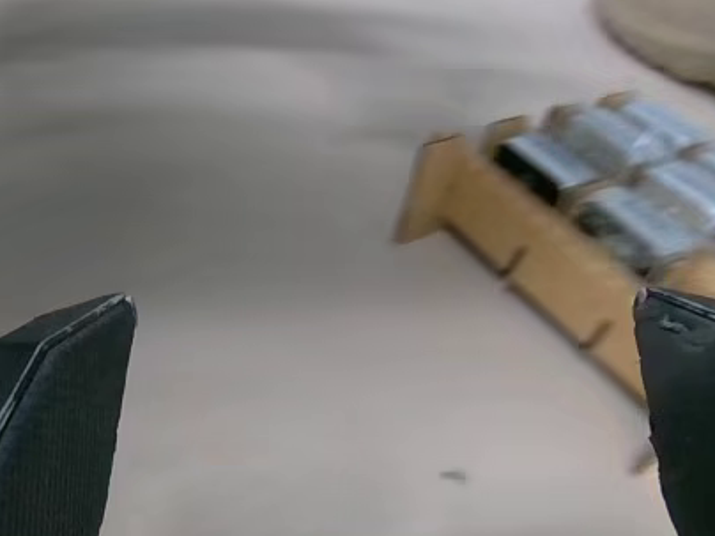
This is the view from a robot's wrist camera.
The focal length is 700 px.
Q1. Which is closer: the surface at (66, 319), the surface at (388, 234)?
A1. surface at (66, 319)

Q2. Is the surface at (554, 239) located more distant from the camera compared to the surface at (676, 439)?
A2. Yes

Q3. What's the depth to the surface at (436, 177) (centimetres)? Leave out the unit.
A3. 30.7

Q4. Depth of the surface at (668, 9) from the viewer (centimetres)? Leave out the unit.
A4. 52.2

Q5. What's the depth to the surface at (501, 239) (centimetres)? Leave out the unit.
A5. 30.5

Q6. The surface at (554, 239) from the surface at (436, 177), distance (centimetres)? Leave out the unit.
A6. 5.6

